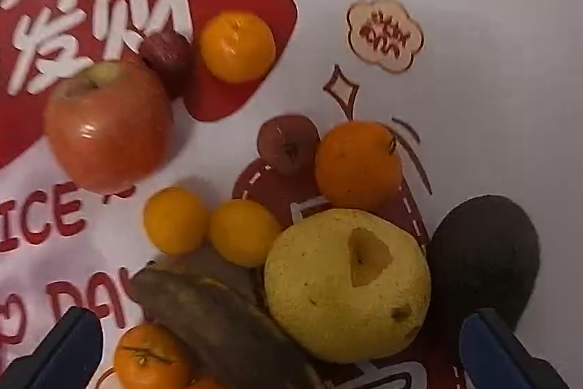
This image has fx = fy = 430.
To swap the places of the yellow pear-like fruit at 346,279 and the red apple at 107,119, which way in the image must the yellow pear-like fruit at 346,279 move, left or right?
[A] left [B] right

[A]

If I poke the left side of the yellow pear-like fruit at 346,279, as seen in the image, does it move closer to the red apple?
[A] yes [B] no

[B]

